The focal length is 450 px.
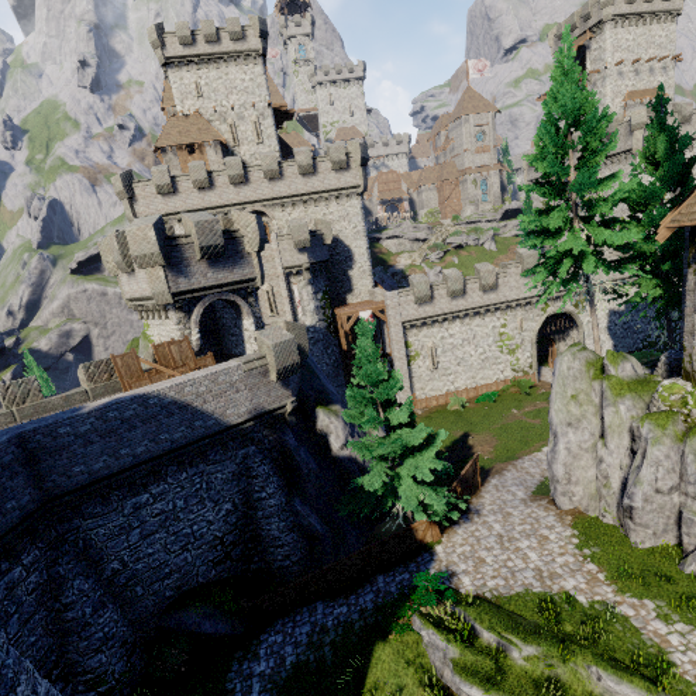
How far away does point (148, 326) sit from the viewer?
25.6m

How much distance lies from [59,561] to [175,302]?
12.0 metres

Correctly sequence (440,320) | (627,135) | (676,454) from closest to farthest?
(676,454), (440,320), (627,135)

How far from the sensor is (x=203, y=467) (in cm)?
1942

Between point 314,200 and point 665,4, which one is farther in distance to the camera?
point 665,4

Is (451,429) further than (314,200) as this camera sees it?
No

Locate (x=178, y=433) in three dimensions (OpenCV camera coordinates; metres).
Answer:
(-6.89, 3.51, 18.15)

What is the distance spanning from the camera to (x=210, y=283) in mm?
23180

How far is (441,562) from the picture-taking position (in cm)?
1790

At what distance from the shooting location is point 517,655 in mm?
12025

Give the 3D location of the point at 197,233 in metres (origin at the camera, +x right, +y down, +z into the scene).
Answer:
(-7.19, -5.42, 22.21)

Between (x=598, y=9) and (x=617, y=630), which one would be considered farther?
(x=598, y=9)

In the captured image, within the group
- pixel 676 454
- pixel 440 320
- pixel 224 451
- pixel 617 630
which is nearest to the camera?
pixel 617 630

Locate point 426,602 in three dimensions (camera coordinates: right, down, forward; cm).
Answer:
(264, 860, 1455)

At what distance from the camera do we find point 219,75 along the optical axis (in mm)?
49933

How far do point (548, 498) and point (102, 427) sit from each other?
19.6 metres

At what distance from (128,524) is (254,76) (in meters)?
48.7

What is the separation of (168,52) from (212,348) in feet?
122

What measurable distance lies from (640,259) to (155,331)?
25153 mm

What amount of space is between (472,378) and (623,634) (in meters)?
29.8

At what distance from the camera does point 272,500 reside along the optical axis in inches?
815

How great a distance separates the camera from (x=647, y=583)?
1407cm

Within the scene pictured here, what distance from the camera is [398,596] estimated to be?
1643 centimetres
